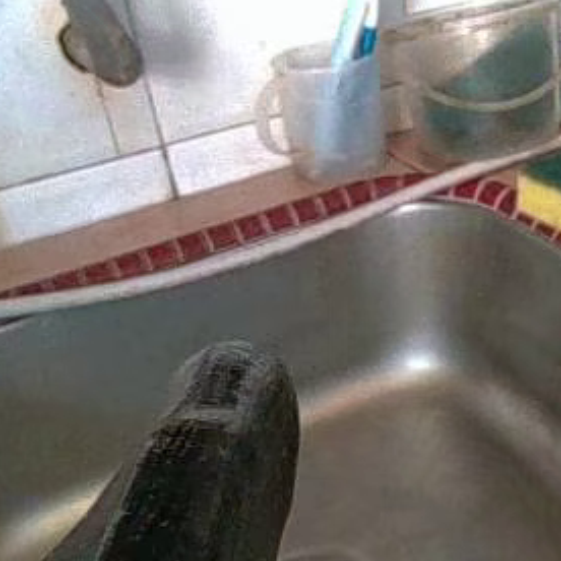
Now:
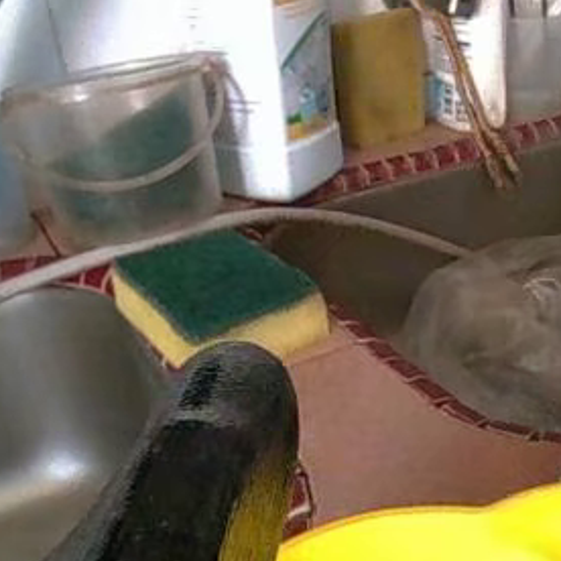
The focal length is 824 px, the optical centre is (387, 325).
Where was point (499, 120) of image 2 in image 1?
out of view
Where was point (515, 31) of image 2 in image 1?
out of view
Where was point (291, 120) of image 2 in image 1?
out of view
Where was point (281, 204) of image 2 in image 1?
out of view
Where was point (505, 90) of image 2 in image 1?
out of view
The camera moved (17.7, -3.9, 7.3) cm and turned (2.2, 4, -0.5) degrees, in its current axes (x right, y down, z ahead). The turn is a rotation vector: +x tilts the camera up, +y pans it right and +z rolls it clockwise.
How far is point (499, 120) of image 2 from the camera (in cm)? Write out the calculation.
In image 1: out of view, so can't triangulate
Depth by eye ≈ 63.2 cm
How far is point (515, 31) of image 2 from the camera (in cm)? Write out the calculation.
In image 1: out of view, so can't triangulate
Depth by eye ≈ 61.7 cm
